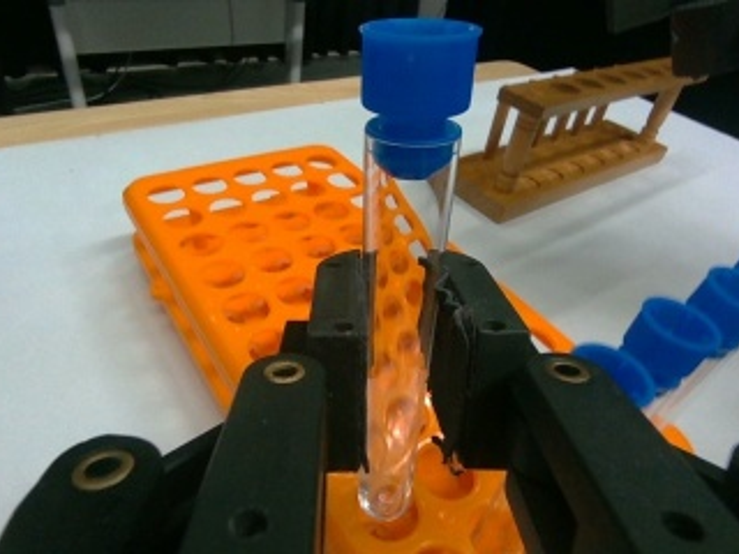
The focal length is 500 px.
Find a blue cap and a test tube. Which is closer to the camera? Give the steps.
Blue cap: at (622, 365), depth: about 9.8 cm
Test tube: at (419, 51), depth: about 6.0 cm
Comparison: 6.0 < 9.8
Answer: test tube
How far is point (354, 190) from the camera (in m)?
0.269
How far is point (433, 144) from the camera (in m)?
0.067
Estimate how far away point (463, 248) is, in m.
0.326
